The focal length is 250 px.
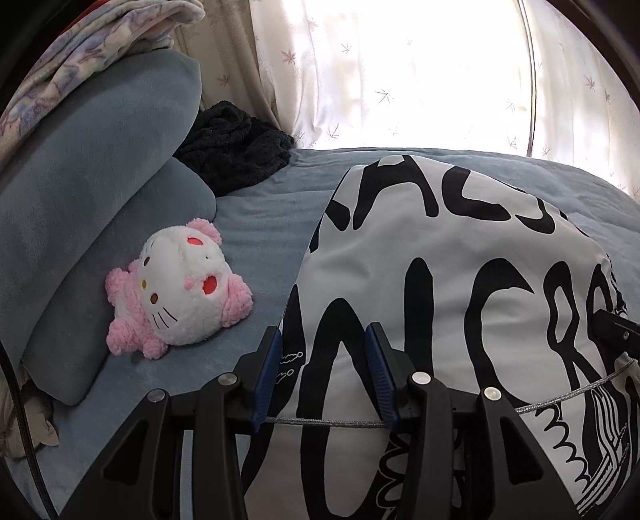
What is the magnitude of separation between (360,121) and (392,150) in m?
0.168

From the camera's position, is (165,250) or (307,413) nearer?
(307,413)

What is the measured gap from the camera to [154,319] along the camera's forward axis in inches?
10.13

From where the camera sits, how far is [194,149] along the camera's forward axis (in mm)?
682

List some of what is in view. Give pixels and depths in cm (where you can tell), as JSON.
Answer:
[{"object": "plush", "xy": [175, 287], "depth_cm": 25.8}, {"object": "garment", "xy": [460, 287]}]

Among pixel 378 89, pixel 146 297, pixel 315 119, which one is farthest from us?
pixel 315 119

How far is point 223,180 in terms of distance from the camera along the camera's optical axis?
2.306 ft

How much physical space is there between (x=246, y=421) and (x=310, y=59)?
0.945 meters

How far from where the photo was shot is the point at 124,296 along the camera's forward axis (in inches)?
10.96

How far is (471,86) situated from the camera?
501 millimetres

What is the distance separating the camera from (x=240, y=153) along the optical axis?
2.444ft

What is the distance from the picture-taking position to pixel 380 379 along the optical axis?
8.2 cm

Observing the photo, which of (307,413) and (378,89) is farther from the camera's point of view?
(378,89)

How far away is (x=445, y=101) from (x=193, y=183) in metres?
0.777

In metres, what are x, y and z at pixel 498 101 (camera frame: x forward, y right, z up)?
(0.487, 0.569, 0.537)

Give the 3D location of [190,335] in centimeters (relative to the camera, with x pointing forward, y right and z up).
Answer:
(27.3, -16.2, -8.2)

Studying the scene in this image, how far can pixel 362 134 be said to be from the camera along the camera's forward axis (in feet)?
2.498

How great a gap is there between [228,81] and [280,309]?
0.923 metres
